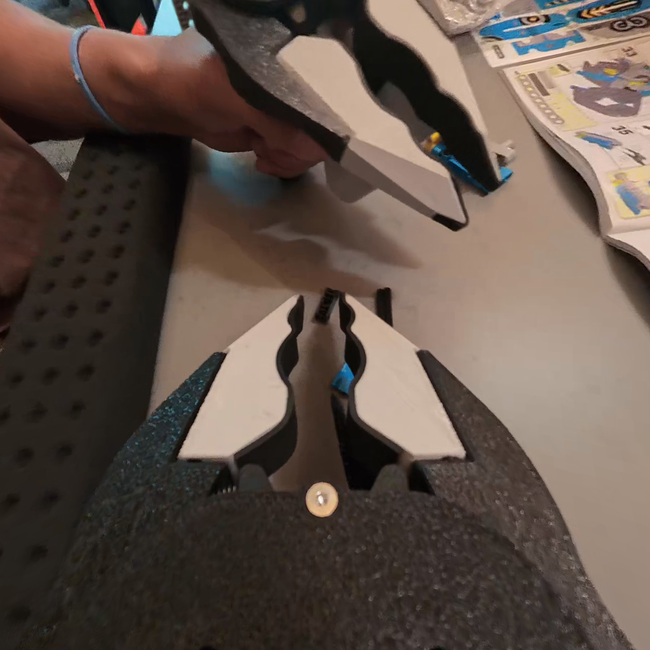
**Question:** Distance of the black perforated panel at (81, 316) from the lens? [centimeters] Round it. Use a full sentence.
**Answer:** Looking through the camera, the black perforated panel at (81, 316) is about 17 cm away.

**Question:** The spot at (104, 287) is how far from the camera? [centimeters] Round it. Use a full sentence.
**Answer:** Along the camera's viewing axis, the spot at (104, 287) is 18 cm out.

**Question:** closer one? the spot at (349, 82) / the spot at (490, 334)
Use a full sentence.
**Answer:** Between the spot at (490, 334) and the spot at (349, 82), the nearer to the camera turns out to be the spot at (349, 82).

